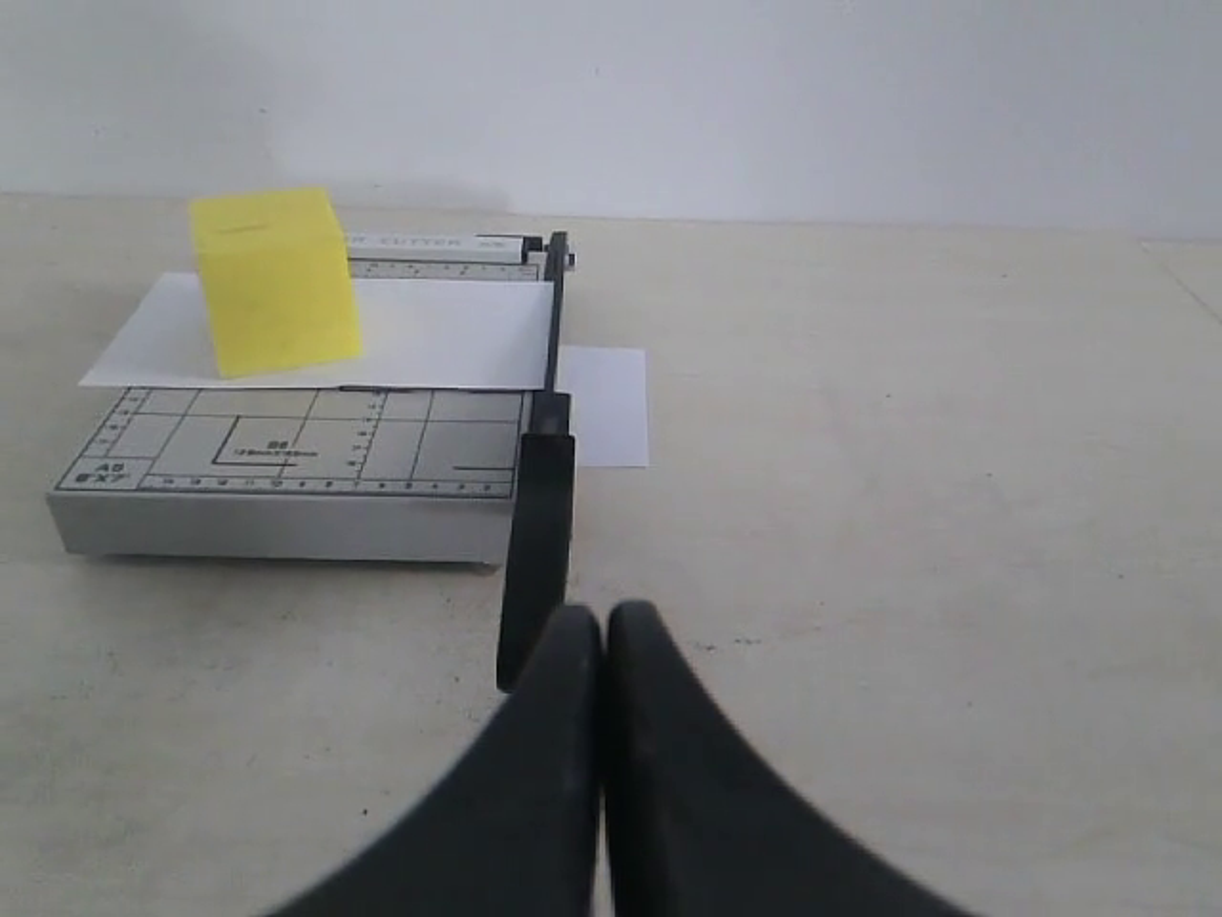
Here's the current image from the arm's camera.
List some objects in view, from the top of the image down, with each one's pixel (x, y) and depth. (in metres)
yellow cube: [272, 266]; 0.403 m
white paper sheet: [419, 333]; 0.460 m
white paper sheet: [608, 386]; 0.496 m
gray paper cutter: [289, 474]; 0.370 m

